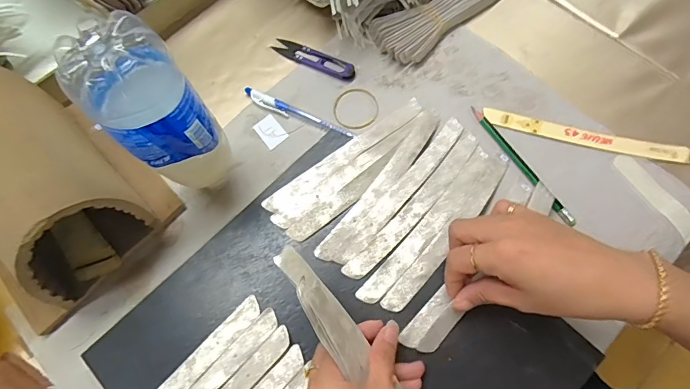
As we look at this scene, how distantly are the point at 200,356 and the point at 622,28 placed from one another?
0.55m

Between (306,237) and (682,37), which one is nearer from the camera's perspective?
(306,237)

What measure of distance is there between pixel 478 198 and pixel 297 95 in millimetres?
217

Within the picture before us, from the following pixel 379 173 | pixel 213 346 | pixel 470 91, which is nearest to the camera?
pixel 213 346

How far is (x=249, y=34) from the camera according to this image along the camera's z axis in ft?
1.62

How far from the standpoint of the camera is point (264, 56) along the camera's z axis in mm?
489

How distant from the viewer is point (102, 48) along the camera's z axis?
24.9cm

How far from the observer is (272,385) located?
34.9cm

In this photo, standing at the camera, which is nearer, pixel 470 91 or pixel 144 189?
pixel 144 189

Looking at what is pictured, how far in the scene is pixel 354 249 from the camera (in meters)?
0.38

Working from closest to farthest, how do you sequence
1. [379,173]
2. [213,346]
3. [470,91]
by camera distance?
[213,346]
[379,173]
[470,91]

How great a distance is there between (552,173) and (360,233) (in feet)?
0.65

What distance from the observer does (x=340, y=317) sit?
308mm

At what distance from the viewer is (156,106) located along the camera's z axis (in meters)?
0.29

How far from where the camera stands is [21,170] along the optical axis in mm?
319

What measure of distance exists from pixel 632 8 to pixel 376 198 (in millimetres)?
376

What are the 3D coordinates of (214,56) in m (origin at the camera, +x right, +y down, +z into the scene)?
(-0.145, -0.153, 0.484)

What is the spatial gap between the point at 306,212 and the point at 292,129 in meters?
0.10

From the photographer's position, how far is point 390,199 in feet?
1.30

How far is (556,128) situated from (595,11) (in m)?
0.17

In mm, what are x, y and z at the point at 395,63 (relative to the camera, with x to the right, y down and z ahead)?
(55, -142, 472)

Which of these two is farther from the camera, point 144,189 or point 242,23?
point 242,23

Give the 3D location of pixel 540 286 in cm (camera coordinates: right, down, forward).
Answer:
(13.1, 6.2, 29.1)
